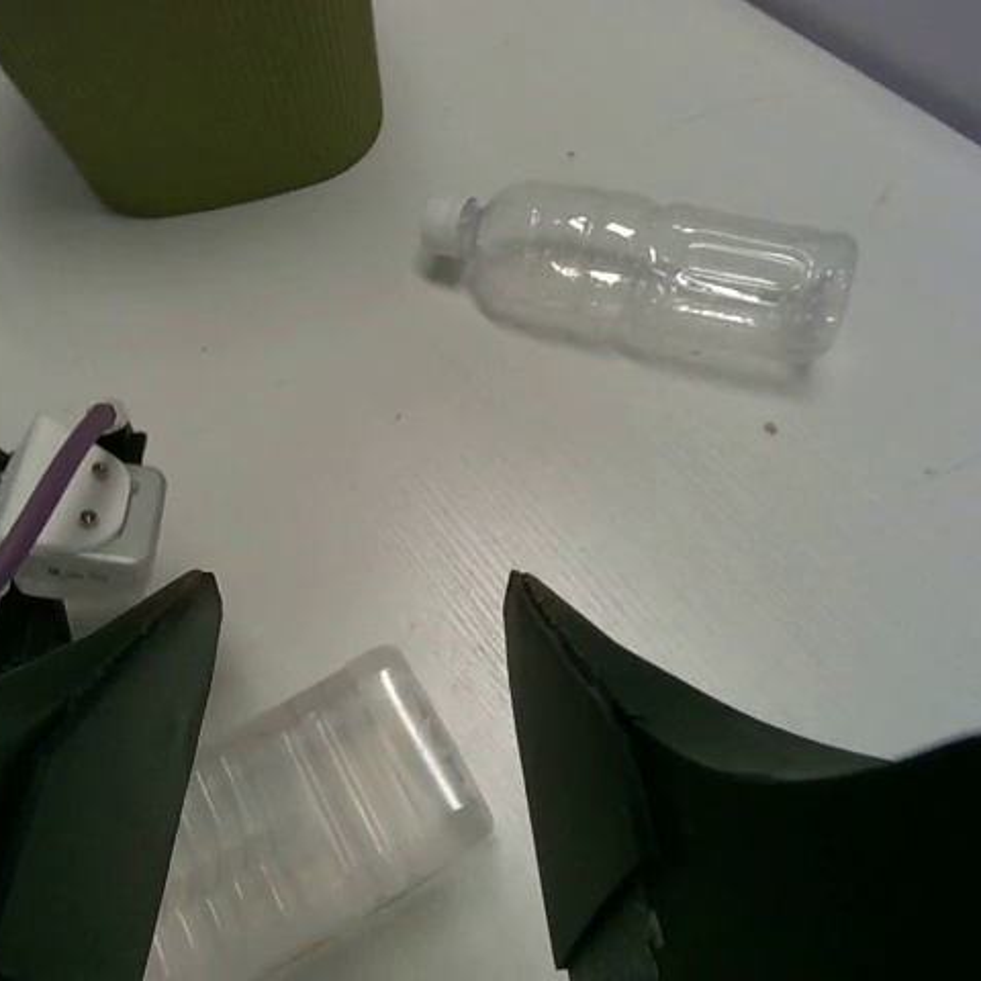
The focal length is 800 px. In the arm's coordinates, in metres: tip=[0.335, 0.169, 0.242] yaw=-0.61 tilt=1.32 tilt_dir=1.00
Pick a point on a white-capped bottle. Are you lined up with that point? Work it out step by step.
White-capped bottle: at (583, 264)
Spot straight below the gripper: (428, 726)
Offset right in the picture ≈ 0.079 m
Offset up in the picture ≈ 0.239 m
Picture right, in the arm's axes = (cos(yaw), sin(yaw)) = (cos(-0.61), sin(-0.61)) = (0.820, -0.573)
Picture up, in the arm's axes = (-sin(yaw), cos(yaw)) = (0.573, 0.820)
Move = offset right × picture right + offset up × picture up = 0.079 × (0.820, -0.573) + 0.239 × (0.573, 0.820) = (0.202, 0.151) m
New position = tip + move = (0.335, 0.169) + (0.202, 0.151) = (0.537, 0.320) m
Length of the move = √(0.202² + 0.151²) = 0.252 m
Lined up (within 0.02 m)? 0.252 ≥ 0.02, so no
